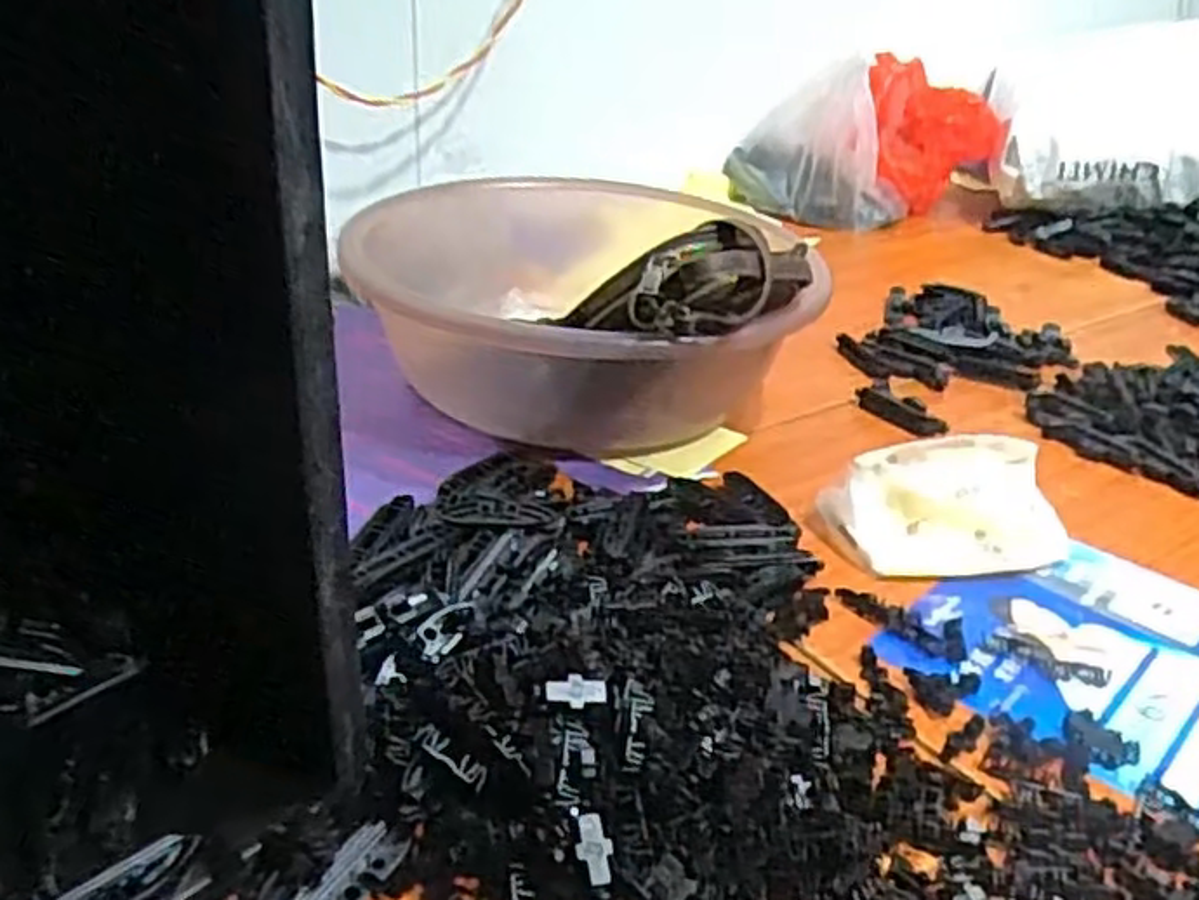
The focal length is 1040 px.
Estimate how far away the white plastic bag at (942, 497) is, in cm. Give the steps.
Edge pixels: (823, 523), (1047, 499)
Real span: about 14.3 cm
Apparent span = sqrt((1047 - 823)^2 + (523 - 499)^2) = 225 px
Depth = focal length * real span / apparent span = 1040 * 14.3 / 225 = 66.1 cm
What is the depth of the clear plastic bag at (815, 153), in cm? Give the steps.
Edge pixels: (734, 195), (898, 195)
Real span: about 20.3 cm
Apparent span = 898 - 734 = 164 px
Depth = focal length * real span / apparent span = 1040 * 20.3 / 164 = 128.7 cm
